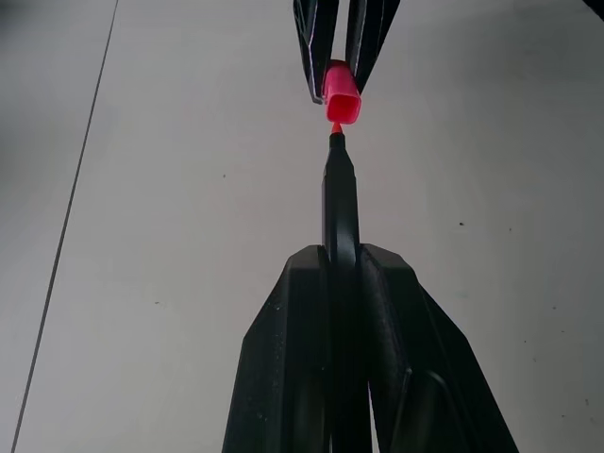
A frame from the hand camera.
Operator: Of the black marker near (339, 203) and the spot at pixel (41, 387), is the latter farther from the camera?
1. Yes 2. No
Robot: 1.
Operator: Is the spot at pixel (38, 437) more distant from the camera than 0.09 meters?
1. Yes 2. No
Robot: 1.
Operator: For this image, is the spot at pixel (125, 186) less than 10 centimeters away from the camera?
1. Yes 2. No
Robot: 2.
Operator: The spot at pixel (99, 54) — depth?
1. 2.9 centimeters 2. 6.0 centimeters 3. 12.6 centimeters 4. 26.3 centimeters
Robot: 4.
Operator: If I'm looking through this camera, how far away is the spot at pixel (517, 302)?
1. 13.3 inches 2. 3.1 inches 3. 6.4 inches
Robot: 3.
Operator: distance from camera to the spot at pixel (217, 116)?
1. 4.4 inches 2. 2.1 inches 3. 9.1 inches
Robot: 3.
